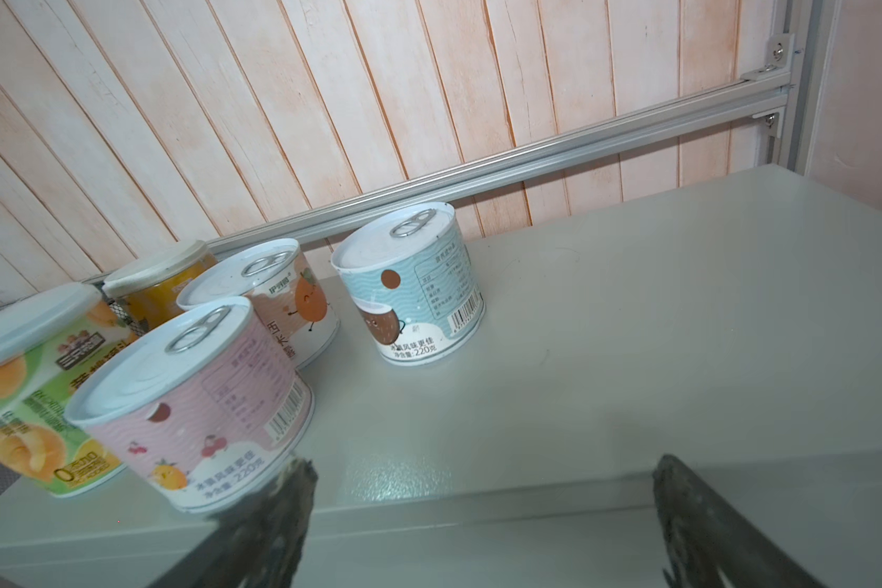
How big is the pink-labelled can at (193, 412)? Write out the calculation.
Real size ≈ 9.3 cm
Edge pixels: (142, 337), (248, 492)
Apparent size = √((248 - 142)² + (492 - 337)²) = 188 px
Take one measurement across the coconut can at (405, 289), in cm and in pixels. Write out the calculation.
Real size ≈ 6.6 cm
Edge pixels: (360, 313), (468, 256)
Apparent size = √((468 - 360)² + (313 - 256)²) = 122 px
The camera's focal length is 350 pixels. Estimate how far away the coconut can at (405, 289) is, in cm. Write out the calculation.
Distance = focal length × real size / apparent size = 350 × 6.6 / 122 = 18.9 cm
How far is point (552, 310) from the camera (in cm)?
20.5
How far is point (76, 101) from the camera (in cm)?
41.8
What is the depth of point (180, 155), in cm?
44.5
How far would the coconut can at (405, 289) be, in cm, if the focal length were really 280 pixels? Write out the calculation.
Distance = focal length × real size / apparent size = 280 × 6.6 / 122 = 15.1 cm
